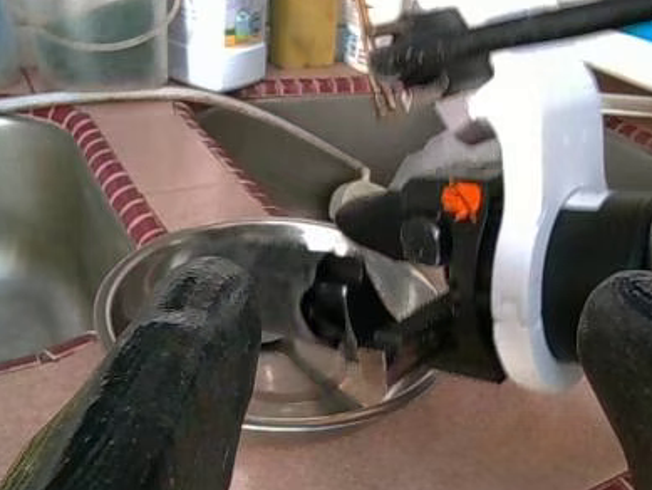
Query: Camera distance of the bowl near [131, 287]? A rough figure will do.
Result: 29 centimetres
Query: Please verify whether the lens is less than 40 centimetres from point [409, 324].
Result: Yes
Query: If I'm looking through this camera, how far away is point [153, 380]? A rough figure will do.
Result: 7 centimetres
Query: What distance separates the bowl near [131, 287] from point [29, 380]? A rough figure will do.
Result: 5 centimetres
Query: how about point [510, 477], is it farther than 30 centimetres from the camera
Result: No
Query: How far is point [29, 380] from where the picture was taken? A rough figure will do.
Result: 27 centimetres
